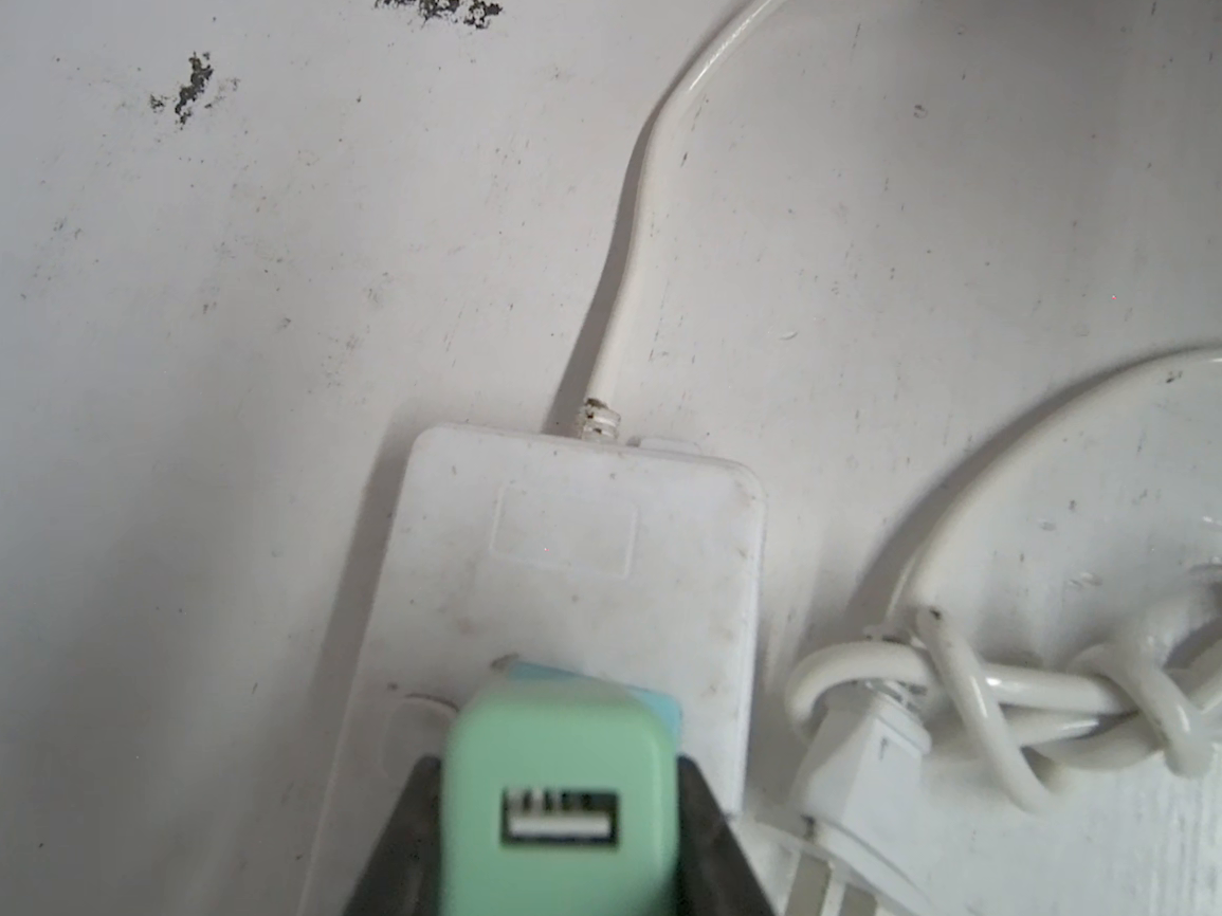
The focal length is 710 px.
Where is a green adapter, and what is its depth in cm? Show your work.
Position in the image: (561, 755)
Edge pixels: (442, 854), (677, 854)
Size in pixels = 677 − 442 = 235 px
Actual size ≈ 2.4 cm
Distance from the camera = focal length × actual size / size in pixels = 710 × 2.4 / 235 = 7.3 cm
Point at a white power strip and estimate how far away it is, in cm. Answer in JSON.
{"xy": [568, 552], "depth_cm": 14.4}
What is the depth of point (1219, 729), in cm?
12.6
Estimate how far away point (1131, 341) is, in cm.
16.5
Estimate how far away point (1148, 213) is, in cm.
17.3
